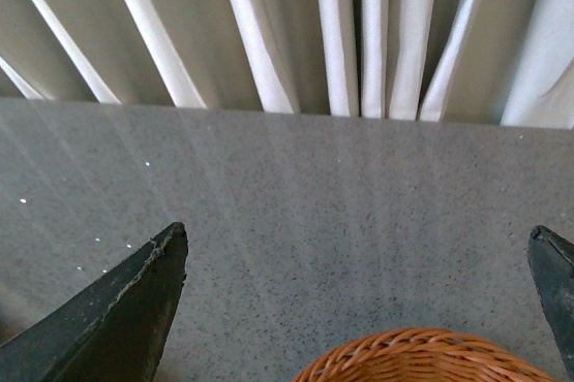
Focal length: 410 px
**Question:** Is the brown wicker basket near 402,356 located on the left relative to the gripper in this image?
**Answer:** no

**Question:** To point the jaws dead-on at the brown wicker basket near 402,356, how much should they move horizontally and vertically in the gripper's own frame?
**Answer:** right: 1.7in, down: 7.3in

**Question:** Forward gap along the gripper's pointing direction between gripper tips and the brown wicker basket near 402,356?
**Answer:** 3.4in

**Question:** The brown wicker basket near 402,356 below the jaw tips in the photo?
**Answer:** yes

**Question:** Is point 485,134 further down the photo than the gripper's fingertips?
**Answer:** no

